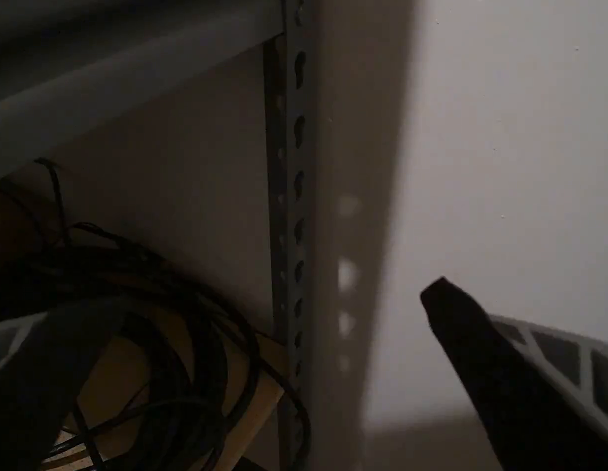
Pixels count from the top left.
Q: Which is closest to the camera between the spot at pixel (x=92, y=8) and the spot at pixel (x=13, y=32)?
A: The spot at pixel (x=13, y=32).
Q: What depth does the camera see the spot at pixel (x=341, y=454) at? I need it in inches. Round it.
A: 21 in.
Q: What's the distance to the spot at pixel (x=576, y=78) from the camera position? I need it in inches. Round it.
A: 9 in.
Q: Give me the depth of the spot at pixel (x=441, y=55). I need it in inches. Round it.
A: 10 in.
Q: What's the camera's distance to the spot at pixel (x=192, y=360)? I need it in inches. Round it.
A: 17 in.
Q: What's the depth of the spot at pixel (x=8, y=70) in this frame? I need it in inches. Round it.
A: 5 in.
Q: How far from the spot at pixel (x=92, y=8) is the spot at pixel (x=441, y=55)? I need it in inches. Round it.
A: 7 in.
